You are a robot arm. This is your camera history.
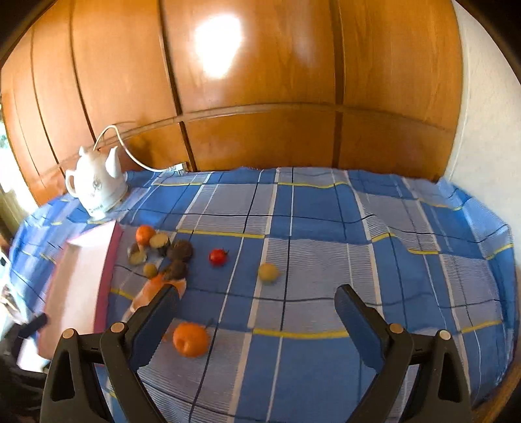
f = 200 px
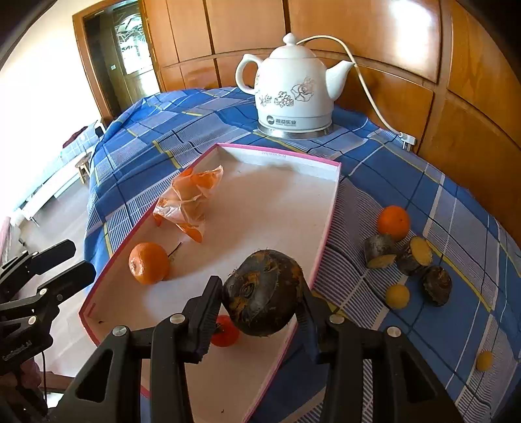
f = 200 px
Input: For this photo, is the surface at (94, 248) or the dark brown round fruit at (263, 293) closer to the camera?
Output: The dark brown round fruit at (263, 293).
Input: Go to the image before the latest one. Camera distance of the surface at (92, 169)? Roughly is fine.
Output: Around 361 mm.
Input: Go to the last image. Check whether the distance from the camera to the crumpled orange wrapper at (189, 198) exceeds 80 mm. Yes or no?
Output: Yes.
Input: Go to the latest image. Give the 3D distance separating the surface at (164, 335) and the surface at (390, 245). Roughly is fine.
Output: Around 183 mm.
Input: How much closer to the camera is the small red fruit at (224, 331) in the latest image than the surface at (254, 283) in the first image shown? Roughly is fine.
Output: 140 mm.
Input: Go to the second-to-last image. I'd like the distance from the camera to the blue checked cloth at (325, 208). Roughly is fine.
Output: Around 356 mm.
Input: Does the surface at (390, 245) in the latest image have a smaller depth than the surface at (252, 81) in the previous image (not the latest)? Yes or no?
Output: Yes.
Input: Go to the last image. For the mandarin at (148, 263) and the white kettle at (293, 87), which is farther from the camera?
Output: The white kettle.
